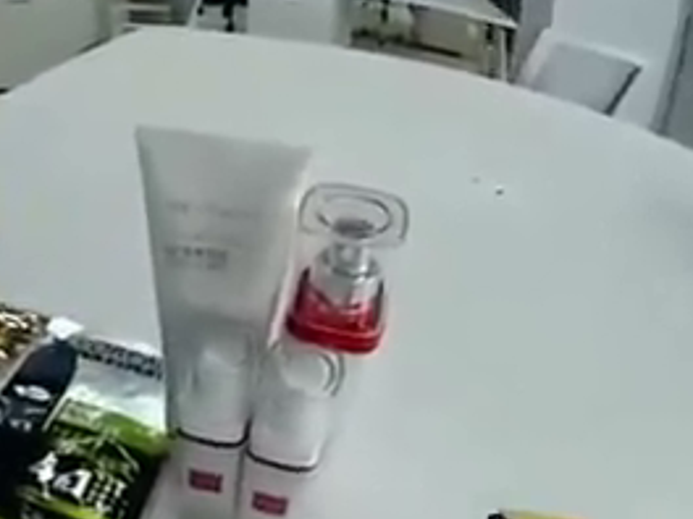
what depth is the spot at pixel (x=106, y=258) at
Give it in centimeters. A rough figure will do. 41 centimeters.
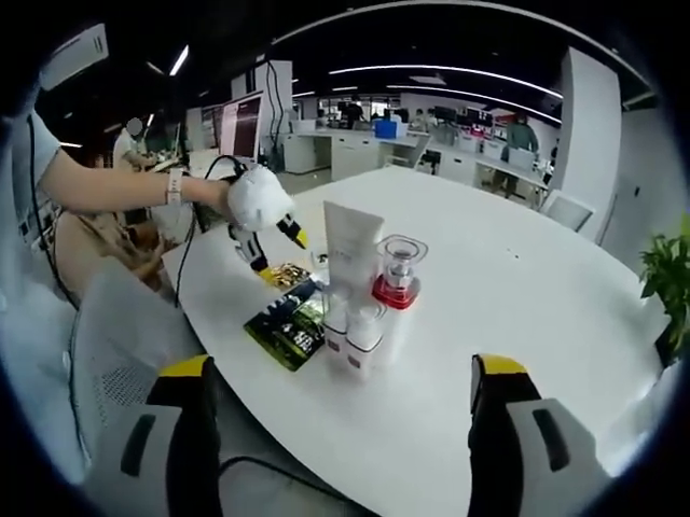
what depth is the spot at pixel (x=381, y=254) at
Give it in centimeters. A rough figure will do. 19 centimeters.
